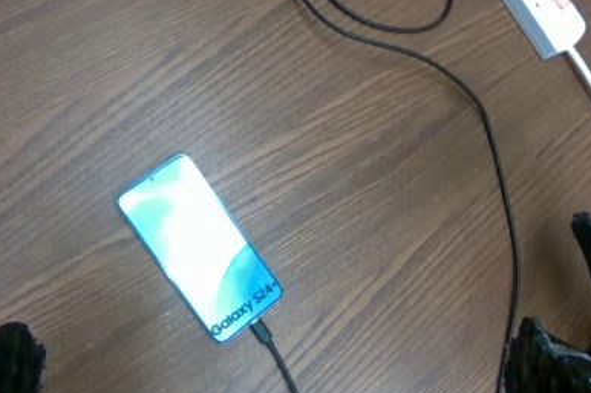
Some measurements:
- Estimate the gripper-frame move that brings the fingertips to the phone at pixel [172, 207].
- Left 9.6 cm, then down 14.7 cm, then forward 31.3 cm.
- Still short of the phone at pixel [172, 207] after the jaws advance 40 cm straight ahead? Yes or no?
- No.
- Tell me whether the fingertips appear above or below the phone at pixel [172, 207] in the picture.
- Below.
